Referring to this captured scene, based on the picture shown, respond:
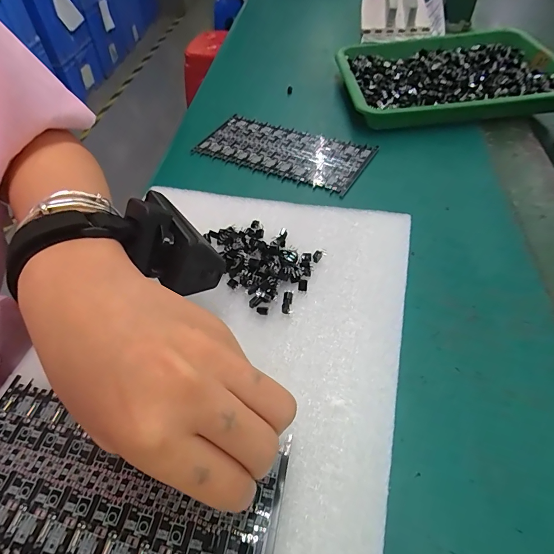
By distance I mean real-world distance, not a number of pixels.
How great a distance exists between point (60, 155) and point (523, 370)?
0.315 metres

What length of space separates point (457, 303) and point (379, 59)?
13.29 inches

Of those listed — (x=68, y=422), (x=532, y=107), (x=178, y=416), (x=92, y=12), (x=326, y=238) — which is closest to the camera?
(x=178, y=416)

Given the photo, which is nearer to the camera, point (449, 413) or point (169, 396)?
point (169, 396)

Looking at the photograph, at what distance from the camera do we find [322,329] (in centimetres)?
22.4

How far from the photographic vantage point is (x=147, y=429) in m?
0.108

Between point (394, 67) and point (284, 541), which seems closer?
point (284, 541)

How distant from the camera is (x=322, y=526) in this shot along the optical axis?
6.21 inches

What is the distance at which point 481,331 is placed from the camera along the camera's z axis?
23.2 cm

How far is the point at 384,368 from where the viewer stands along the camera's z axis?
20.7 centimetres

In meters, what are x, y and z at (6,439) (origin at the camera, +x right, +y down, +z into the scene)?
(-0.144, 0.086, 0.181)

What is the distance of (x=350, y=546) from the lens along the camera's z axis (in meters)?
0.153

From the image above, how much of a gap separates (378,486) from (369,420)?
0.030 meters

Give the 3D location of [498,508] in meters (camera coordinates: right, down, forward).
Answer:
(0.099, 0.105, 0.171)

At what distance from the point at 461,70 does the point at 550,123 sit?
10.3cm

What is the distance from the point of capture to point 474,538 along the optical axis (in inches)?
6.42

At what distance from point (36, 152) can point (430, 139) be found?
338mm

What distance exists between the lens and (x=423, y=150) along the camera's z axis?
36.2 centimetres

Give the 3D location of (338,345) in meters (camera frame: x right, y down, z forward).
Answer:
(0.035, 0.041, 0.216)

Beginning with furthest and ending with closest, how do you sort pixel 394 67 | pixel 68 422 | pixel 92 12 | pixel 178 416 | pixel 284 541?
1. pixel 92 12
2. pixel 394 67
3. pixel 68 422
4. pixel 284 541
5. pixel 178 416

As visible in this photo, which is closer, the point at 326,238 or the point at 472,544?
the point at 472,544

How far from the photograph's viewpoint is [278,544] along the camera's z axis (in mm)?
153

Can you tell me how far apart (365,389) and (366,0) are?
0.665m
